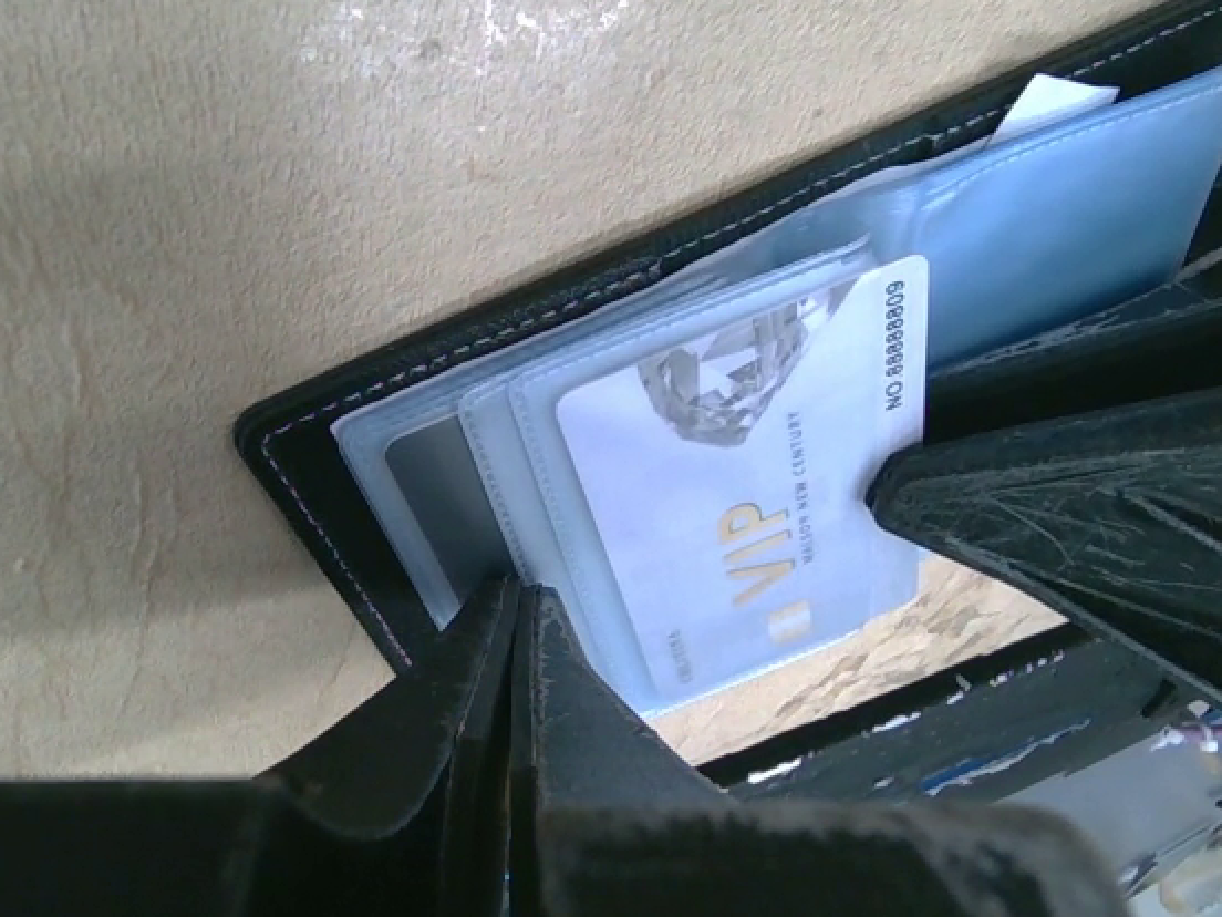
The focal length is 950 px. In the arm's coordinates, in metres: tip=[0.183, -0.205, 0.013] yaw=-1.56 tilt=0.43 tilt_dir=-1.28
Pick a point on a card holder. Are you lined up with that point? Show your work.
Card holder: at (1189, 34)
Where the gripper would land: (495, 555)
Offset right in the image ≈ 0.109 m
Offset up in the image ≈ 0.071 m
Image right, in the arm's axes = (cos(yaw), sin(yaw)) = (cos(-1.56), sin(-1.56)) = (0.011, -1.000)
Image up, in the arm's axes = (-sin(yaw), cos(yaw)) = (1.000, 0.011)
Move = offset right · image right + offset up · image up = 0.109 · (0.011, -1.000) + 0.071 · (1.000, 0.011) = (0.072, -0.108) m
Goal = tip + move = (0.183, -0.205) + (0.072, -0.108) = (0.255, -0.313) m
Length of the move = √(0.072² + (-0.108)²) = 0.130 m
Lined up (within 0.02 m)? 0.130 ≥ 0.02, so no
